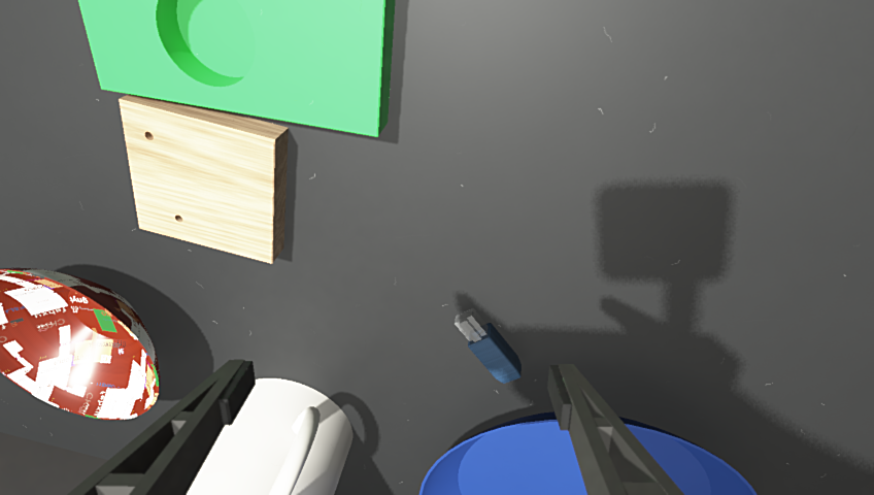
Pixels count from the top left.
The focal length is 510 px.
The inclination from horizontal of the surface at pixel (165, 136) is 0 degrees.
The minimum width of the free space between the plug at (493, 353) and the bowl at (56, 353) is 0.173 m.
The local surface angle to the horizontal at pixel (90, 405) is 58 degrees.
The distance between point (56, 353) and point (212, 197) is 0.189 m.
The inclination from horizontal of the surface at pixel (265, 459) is 90 degrees.
